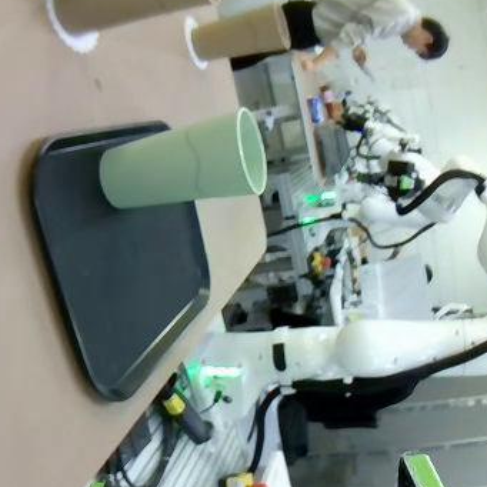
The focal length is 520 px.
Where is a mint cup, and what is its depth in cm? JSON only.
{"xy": [213, 157], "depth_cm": 47.1}
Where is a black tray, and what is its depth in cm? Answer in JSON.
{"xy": [130, 267], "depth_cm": 56.4}
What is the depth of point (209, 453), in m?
1.061
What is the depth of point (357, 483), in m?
3.824
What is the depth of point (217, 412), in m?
1.055
